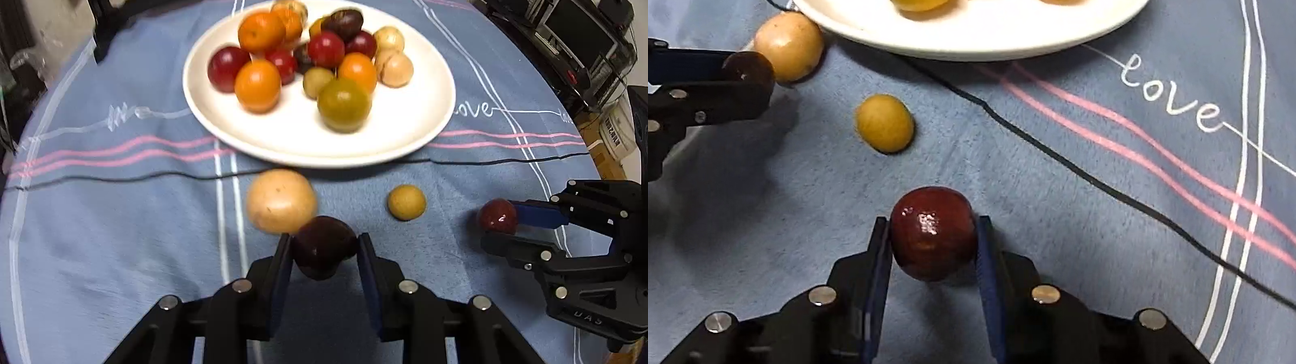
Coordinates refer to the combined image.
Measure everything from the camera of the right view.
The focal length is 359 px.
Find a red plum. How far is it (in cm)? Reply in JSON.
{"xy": [933, 232], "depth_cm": 10.6}
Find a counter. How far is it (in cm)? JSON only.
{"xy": [1115, 223], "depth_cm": 13.7}
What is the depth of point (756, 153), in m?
0.179
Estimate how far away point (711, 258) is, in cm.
15.0
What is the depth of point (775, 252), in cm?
15.1
